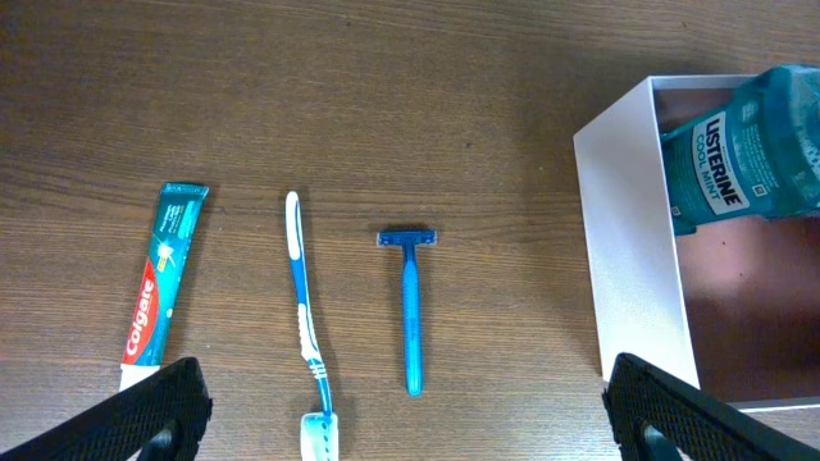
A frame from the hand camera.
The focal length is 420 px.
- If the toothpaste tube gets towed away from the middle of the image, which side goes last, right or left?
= right
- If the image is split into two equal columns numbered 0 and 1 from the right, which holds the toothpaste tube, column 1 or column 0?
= column 1
